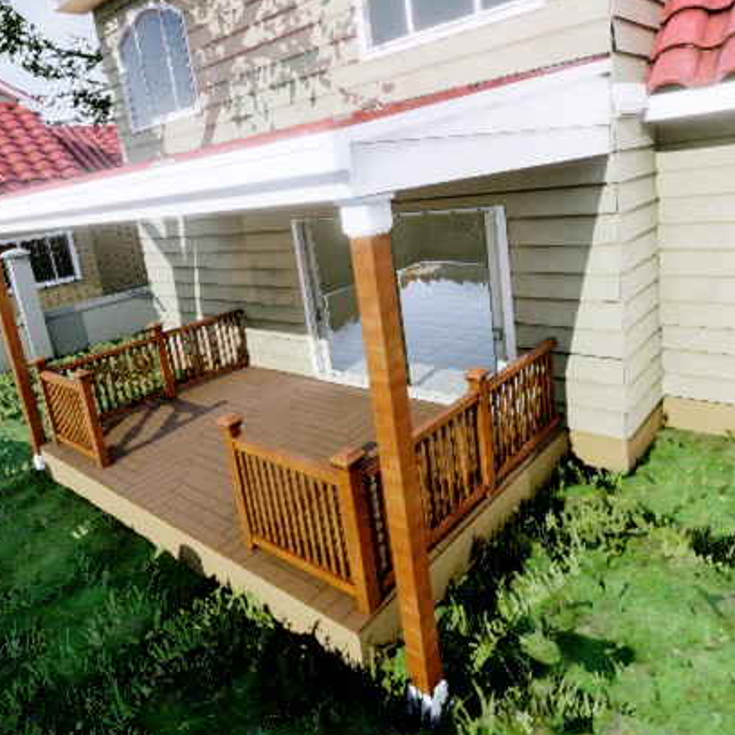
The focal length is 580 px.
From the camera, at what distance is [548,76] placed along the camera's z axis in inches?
137

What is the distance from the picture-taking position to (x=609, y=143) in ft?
14.5

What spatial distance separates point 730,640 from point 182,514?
156 inches

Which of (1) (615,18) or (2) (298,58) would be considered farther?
(2) (298,58)

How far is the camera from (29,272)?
11454mm

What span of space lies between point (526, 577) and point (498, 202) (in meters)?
3.15

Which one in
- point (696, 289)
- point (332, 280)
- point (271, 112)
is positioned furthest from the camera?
point (332, 280)

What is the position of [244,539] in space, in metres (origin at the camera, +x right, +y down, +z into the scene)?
(-0.92, 1.24, 4.46)

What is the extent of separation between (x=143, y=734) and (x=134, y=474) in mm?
2722

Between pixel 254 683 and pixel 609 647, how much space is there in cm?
216

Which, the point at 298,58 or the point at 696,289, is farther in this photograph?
the point at 298,58

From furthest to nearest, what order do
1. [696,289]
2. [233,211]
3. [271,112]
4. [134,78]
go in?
[134,78]
[233,211]
[271,112]
[696,289]

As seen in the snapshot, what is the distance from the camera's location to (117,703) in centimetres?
378

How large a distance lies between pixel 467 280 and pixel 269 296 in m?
6.00

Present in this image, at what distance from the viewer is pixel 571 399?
17.9ft

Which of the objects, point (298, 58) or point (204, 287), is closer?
point (298, 58)

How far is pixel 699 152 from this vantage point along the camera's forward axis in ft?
16.4

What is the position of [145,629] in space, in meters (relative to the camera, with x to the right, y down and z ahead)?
(-1.59, 1.82, 4.35)

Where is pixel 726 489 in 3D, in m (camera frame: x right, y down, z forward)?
(2.99, 0.97, 5.00)

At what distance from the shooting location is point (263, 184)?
267 cm

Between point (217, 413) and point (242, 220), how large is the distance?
2.68 metres

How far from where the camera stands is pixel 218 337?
9.12m

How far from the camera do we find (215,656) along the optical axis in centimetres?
404
